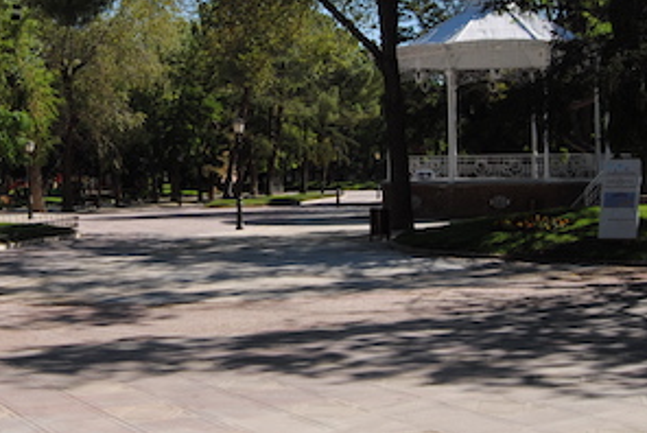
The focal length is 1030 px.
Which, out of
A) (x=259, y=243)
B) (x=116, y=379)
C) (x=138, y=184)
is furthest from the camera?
(x=138, y=184)

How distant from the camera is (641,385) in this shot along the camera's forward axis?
30.2 ft

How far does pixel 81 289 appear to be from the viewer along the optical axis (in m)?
16.7

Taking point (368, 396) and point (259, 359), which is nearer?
point (368, 396)

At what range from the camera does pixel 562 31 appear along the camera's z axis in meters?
34.6

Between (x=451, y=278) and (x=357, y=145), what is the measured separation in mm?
59352

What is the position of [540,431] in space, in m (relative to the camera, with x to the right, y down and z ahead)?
(1.47, 1.47, 7.55)

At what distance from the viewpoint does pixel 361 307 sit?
1442 centimetres

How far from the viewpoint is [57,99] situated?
44883mm

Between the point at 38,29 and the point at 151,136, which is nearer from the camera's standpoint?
the point at 38,29

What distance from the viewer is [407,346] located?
11.2 m

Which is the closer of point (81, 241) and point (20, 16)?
point (81, 241)

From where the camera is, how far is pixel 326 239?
2836 cm

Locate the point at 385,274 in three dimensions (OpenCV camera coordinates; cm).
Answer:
(108, 102, 1886)

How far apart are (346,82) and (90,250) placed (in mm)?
42681

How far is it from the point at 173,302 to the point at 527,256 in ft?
28.7

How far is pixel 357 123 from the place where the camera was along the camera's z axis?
70.9 m

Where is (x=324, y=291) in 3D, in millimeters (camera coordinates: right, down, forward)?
(-4, 1157, 16278)

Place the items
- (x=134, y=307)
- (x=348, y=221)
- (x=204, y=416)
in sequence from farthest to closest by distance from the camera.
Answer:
1. (x=348, y=221)
2. (x=134, y=307)
3. (x=204, y=416)

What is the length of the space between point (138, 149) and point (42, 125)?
59.4ft

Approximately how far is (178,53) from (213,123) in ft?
15.1

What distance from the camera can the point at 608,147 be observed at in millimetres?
33905

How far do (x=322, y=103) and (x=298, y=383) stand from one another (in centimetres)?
5404
